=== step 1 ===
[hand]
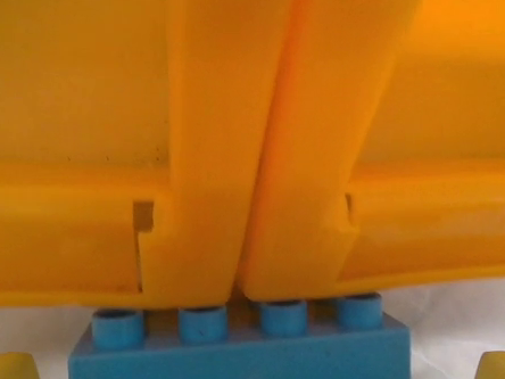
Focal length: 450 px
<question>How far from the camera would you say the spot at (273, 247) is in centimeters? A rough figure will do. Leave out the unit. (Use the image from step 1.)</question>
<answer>7</answer>
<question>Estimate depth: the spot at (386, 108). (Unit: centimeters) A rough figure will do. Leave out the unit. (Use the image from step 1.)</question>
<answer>11</answer>
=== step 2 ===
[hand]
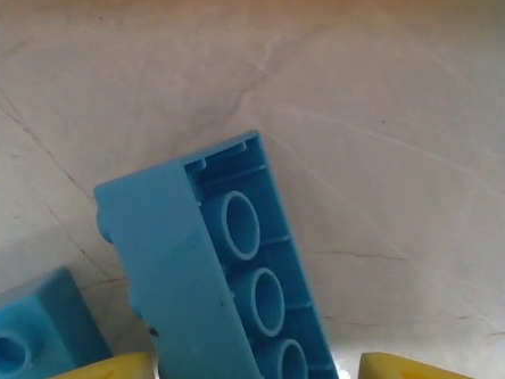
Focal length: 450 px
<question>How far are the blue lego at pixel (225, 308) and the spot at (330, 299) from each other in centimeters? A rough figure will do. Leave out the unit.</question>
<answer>5</answer>
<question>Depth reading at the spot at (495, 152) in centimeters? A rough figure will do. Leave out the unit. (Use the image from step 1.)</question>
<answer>12</answer>
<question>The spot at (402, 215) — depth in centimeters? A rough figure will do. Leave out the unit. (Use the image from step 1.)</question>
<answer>7</answer>
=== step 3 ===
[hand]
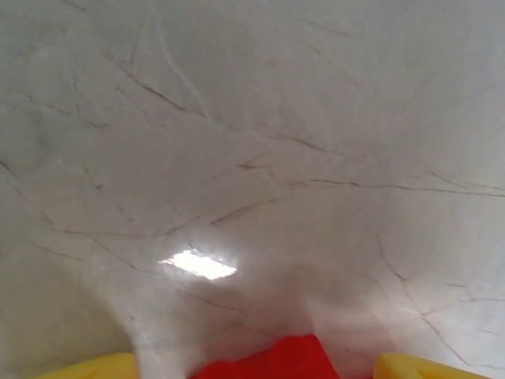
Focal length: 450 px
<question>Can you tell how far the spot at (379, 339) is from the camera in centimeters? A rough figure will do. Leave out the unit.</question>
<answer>11</answer>
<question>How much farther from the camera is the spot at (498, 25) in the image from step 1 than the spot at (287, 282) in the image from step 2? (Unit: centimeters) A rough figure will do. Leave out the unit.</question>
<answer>3</answer>
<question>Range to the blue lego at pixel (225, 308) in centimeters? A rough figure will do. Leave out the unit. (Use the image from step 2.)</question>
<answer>7</answer>
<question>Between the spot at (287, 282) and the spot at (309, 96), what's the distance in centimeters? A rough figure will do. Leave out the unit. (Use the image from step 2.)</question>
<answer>4</answer>
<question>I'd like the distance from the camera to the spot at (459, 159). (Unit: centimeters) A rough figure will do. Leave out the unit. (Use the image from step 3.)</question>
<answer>9</answer>
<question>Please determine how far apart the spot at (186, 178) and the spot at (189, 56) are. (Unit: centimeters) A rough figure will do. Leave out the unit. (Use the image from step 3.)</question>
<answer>2</answer>
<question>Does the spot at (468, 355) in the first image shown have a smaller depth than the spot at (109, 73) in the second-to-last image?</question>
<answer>No.</answer>
